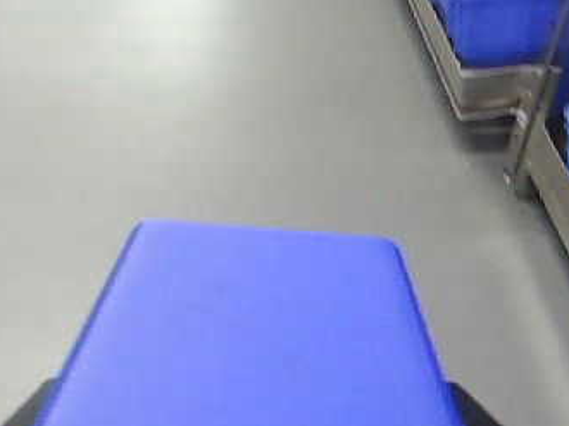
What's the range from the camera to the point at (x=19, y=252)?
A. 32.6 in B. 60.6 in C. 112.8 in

B

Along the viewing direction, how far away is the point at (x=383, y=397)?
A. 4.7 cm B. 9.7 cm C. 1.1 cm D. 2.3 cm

B

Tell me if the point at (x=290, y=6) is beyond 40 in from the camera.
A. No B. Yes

B

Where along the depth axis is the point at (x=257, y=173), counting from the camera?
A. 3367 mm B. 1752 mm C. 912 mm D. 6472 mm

B

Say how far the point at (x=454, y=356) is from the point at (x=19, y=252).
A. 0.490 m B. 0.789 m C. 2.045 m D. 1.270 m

B

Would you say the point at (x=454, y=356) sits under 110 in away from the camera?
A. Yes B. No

A

